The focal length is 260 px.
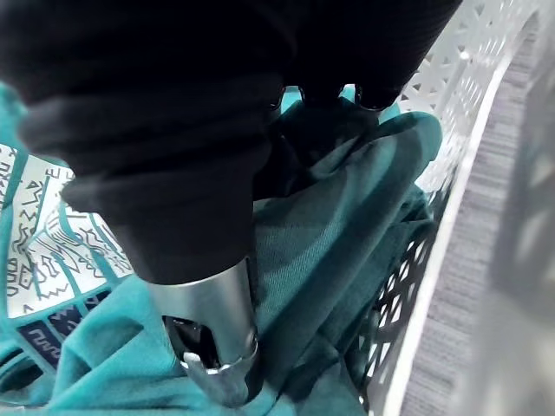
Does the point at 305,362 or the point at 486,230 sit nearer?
the point at 305,362

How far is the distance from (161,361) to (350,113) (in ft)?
0.367

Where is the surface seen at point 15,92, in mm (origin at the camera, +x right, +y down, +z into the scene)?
(-42, -21, 42)

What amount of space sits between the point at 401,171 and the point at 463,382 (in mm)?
456

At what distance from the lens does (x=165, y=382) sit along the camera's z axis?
8.2cm

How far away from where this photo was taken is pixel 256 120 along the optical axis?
0.055 m

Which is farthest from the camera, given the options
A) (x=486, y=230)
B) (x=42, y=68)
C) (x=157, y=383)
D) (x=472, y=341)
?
(x=486, y=230)

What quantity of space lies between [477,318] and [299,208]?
49.0 centimetres

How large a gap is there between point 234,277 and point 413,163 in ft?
0.258

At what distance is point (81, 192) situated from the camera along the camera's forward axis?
4.9 cm

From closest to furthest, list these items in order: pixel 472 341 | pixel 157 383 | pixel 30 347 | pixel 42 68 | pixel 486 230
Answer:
pixel 42 68 < pixel 157 383 < pixel 30 347 < pixel 472 341 < pixel 486 230

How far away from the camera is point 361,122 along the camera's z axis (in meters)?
0.104

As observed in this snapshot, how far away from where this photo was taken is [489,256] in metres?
0.454

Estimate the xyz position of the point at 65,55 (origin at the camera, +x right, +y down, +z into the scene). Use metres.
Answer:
(-0.030, -0.024, 0.038)

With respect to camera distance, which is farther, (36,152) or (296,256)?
(296,256)

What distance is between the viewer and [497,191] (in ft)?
1.671

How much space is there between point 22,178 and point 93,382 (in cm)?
14.7

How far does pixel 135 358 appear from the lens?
8.1 centimetres

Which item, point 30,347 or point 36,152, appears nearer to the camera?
point 36,152

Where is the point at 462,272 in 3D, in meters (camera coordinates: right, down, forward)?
(0.335, 0.097, 0.457)

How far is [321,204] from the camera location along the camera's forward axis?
0.089m

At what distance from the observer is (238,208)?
57mm

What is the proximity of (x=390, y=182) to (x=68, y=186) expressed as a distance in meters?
0.095
